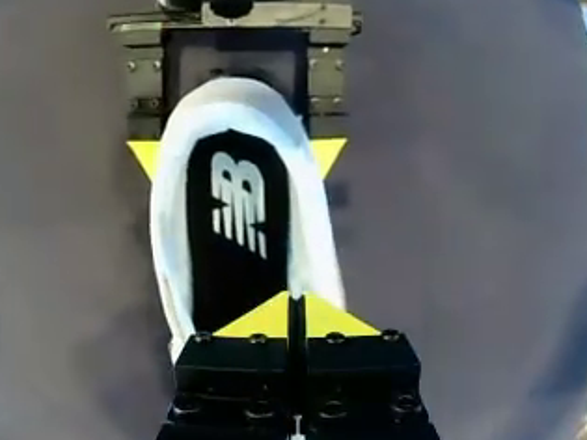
The point at (354, 211) is at a depth of 0.270 metres.
Comparing the insole at pixel (237, 211) with the point at (259, 28), the object at greater depth is the insole at pixel (237, 211).
By my estimate, the point at (582, 301) is 0.317 metres from the camera.
The distance separating the point at (366, 125) and the point at (259, 28) is roughly 0.112 metres.
Along the camera's viewing axis, the point at (259, 127) is 0.142 metres out.
Taking the point at (172, 269) as the reference, the point at (366, 125) is farther away by 0.087 metres.
In this image, the depth of the point at (487, 123) is roughly 0.275 metres.
